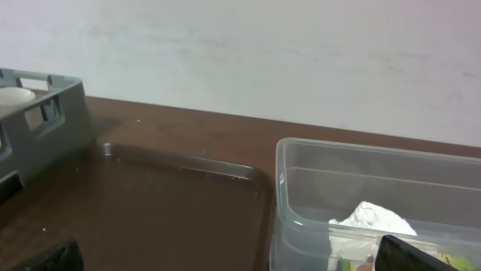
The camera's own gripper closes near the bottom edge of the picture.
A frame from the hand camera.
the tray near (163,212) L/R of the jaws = left
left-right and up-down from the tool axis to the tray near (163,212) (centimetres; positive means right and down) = -7, 14
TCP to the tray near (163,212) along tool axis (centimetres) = 22
